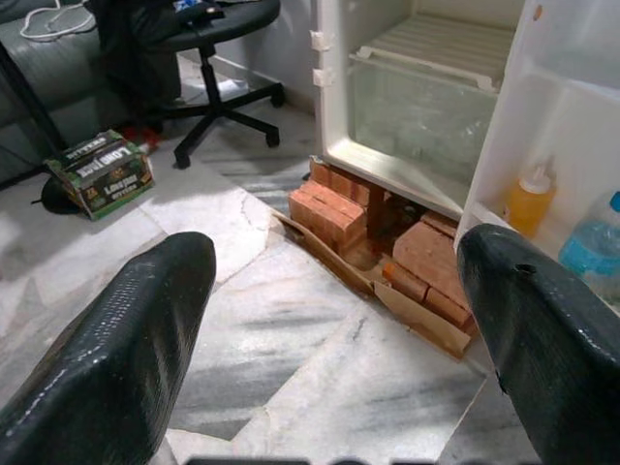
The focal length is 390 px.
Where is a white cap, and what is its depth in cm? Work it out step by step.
Pixel: (535, 183)
Endpoints: (529, 172), (545, 193)
Apparent size = sqrt((545 - 529)^2 + (193 - 172)^2) = 26 px
Real size ≈ 3.4 cm
Distance from the camera = focal length * real size / apparent size = 390 * 3.4 / 26 = 51.0 cm
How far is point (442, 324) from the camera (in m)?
0.784
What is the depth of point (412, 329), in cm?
84.9
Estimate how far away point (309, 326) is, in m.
0.877
